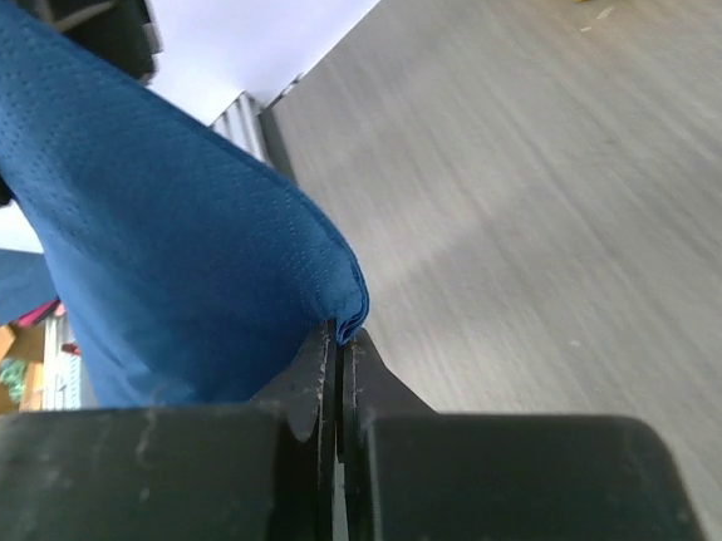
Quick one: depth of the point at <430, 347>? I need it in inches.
About 16.3 inches
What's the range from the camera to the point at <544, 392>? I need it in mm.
About 348 millimetres
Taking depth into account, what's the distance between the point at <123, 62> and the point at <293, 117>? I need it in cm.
About 49.5 centimetres
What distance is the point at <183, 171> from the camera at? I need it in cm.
About 10.5 centimetres
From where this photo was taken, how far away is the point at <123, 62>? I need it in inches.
About 6.0 inches
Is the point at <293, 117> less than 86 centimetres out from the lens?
Yes
